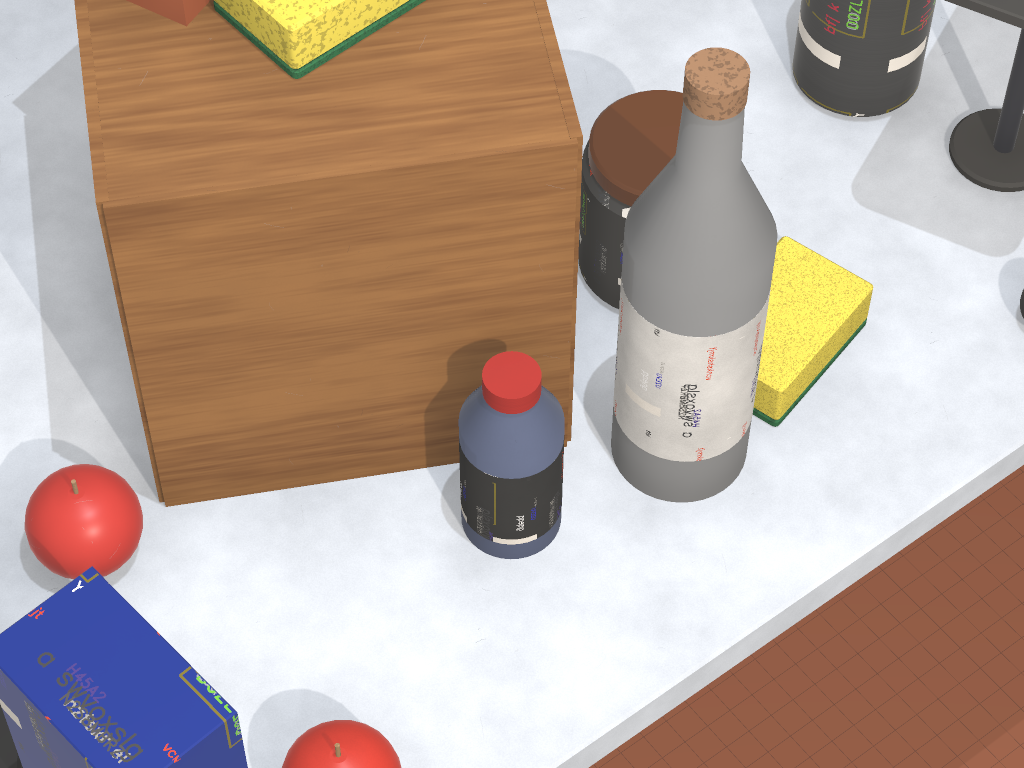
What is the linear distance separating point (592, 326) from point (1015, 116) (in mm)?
288

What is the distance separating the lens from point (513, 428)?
1.207m

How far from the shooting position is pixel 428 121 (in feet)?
3.730

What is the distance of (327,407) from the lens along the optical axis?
1262 mm

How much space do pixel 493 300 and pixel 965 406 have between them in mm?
304

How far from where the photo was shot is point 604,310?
1.390 metres

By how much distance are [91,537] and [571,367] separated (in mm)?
269

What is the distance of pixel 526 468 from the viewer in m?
1.220

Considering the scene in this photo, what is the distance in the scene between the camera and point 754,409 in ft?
4.400

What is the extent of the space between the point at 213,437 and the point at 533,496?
17.4 centimetres

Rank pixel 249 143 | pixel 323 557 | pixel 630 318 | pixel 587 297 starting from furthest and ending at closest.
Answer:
pixel 587 297 > pixel 323 557 > pixel 630 318 > pixel 249 143

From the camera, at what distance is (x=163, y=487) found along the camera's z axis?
129.3cm

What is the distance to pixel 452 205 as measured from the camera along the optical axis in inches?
45.21

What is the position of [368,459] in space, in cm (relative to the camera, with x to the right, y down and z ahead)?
(-7.9, 4.1, 130.7)

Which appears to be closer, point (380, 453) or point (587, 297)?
point (380, 453)

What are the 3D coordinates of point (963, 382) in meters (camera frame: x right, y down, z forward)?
(0.258, -0.001, 1.359)

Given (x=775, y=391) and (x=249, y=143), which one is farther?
(x=775, y=391)

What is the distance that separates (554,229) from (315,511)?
0.767 feet

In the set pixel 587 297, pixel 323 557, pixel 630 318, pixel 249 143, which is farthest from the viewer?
pixel 587 297

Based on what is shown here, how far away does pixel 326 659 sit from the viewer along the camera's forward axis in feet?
4.107

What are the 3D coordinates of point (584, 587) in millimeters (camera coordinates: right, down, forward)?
(39, 109, 1278)

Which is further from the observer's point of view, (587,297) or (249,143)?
(587,297)

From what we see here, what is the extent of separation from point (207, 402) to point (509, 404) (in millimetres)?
163
